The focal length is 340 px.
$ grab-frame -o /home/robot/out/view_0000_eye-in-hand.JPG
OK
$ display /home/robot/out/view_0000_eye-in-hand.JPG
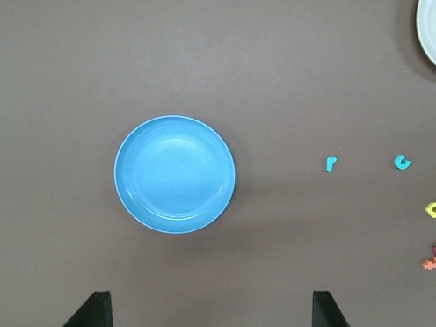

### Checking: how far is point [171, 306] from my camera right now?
~62.0cm

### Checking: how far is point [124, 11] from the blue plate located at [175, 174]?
~27.2cm

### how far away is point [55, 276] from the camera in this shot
~61.5cm

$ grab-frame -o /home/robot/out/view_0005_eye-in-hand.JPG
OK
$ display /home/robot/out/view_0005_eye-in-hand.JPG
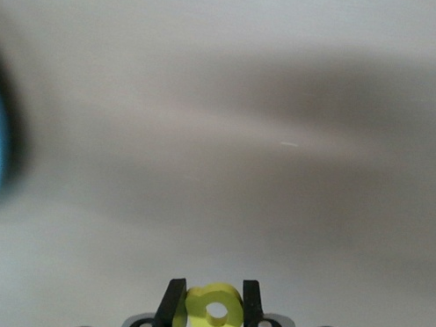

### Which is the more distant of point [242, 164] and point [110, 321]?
point [110, 321]

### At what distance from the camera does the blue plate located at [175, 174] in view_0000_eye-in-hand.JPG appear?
~58.0cm

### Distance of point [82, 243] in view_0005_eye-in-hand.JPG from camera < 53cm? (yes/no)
yes

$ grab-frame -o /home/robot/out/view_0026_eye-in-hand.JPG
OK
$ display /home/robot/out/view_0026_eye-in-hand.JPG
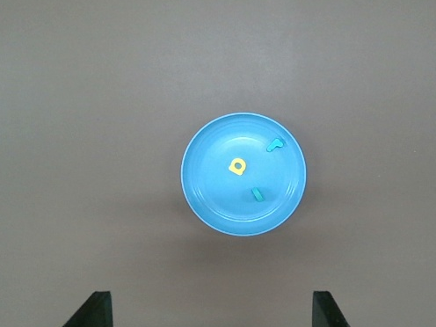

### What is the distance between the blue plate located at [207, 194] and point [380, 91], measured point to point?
~32.3cm

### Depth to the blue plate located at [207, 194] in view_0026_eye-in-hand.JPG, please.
~55.7cm

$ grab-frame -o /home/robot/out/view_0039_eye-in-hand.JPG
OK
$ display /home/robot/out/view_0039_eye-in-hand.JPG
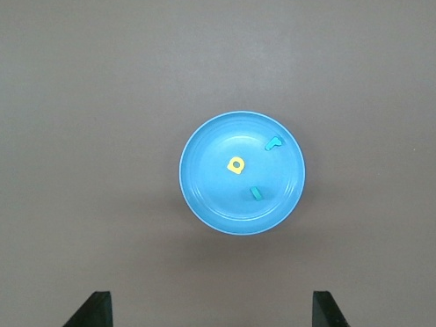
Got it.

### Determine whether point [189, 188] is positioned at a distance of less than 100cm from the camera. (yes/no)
yes

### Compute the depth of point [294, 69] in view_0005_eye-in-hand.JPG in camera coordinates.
~18.4cm

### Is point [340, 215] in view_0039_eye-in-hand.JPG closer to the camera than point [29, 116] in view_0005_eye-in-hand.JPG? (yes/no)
no

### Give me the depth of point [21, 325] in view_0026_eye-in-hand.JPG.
~62.0cm

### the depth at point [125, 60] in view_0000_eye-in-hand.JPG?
~56.1cm

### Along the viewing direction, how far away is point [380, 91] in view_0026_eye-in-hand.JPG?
~53.0cm

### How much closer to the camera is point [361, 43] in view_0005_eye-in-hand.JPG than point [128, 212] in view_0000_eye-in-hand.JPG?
40.0cm

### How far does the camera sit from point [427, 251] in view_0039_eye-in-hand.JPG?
~55.2cm

